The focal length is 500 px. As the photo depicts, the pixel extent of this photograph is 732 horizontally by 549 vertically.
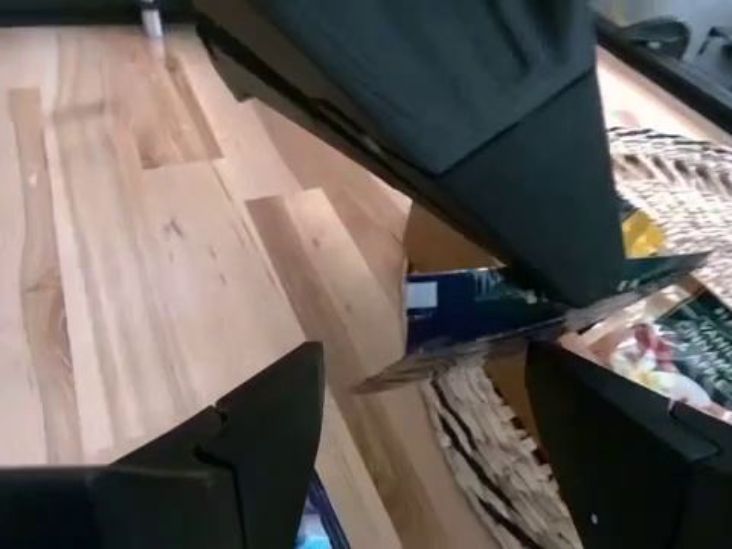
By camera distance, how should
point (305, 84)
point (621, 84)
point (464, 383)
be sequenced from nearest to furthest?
1. point (305, 84)
2. point (464, 383)
3. point (621, 84)

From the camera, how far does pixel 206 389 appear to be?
0.193 metres

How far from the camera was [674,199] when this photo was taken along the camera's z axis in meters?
0.316

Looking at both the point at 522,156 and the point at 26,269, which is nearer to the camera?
the point at 522,156

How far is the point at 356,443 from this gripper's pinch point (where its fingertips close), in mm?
91

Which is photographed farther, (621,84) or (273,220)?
(621,84)

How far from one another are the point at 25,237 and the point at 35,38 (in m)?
0.204

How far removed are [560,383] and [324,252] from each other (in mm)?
174

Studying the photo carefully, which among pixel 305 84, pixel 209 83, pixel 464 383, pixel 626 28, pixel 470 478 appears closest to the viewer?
pixel 305 84

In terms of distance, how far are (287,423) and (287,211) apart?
20.2 centimetres

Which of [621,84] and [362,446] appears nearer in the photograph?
[362,446]

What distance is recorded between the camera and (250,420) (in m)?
0.069

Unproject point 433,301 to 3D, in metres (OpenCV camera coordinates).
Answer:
(0.011, 0.004, 0.079)

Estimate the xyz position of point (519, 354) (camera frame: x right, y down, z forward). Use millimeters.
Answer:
(59, 31, 188)

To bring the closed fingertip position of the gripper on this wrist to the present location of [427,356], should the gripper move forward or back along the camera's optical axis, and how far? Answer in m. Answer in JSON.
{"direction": "back", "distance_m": 0.020}

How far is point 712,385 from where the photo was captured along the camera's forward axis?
169 millimetres

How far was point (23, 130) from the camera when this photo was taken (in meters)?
0.285

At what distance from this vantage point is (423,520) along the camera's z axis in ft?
0.556

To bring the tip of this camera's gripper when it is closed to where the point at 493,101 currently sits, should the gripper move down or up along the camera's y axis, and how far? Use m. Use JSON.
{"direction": "up", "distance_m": 0.041}

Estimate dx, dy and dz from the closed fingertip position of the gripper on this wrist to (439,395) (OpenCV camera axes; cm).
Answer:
(1.4, 3.0, 9.0)

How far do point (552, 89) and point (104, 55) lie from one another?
0.378 m

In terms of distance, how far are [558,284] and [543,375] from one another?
0.029 m

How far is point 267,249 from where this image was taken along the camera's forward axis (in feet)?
0.810

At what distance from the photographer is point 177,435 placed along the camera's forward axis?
2.56 inches

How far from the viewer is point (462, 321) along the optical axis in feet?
0.267

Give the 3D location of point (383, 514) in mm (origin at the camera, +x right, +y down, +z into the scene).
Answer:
(6, 83, 170)
